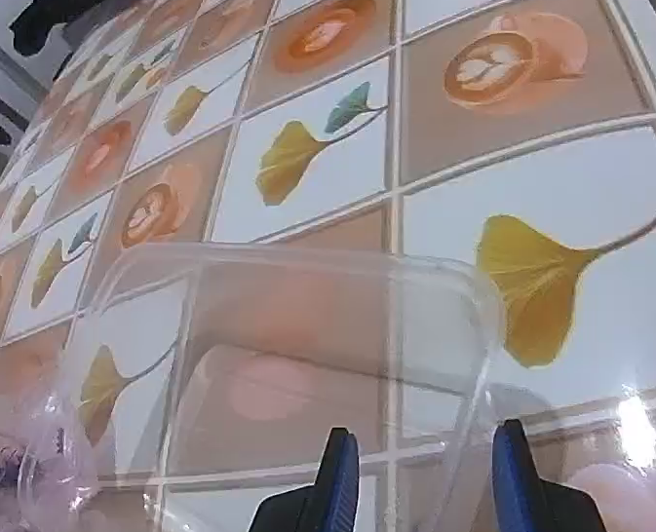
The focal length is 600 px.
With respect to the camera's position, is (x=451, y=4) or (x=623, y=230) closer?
(x=623, y=230)

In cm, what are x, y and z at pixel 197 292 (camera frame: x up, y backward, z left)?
(-1.1, -25.3, 5.6)

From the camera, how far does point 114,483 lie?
8.76 inches

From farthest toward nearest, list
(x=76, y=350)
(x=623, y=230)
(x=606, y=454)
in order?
1. (x=76, y=350)
2. (x=623, y=230)
3. (x=606, y=454)

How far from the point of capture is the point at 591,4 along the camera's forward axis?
21.5cm

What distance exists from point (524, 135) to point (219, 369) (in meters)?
0.138

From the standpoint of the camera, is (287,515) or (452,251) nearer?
(287,515)

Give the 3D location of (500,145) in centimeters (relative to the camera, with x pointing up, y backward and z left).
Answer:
(4.2, -19.9, -5.9)

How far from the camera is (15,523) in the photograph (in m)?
0.236

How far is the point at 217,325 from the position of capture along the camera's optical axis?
9.21 inches

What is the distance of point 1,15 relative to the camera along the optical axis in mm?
1467

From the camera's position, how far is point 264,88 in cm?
31.9

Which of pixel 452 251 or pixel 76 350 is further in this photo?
pixel 76 350

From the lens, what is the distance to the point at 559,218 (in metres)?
0.170

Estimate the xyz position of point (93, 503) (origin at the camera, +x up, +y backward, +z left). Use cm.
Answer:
(-9.6, -22.3, 10.1)

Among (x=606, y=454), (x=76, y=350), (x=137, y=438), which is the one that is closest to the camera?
(x=606, y=454)

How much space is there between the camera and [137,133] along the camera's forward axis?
394 millimetres

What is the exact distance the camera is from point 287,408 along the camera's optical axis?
0.192 meters

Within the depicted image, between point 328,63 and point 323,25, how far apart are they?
1.76 inches

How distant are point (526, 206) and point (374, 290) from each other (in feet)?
0.183

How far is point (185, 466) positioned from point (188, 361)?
0.044 m

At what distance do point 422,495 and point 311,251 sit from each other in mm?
103

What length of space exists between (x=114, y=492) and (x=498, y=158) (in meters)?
0.194
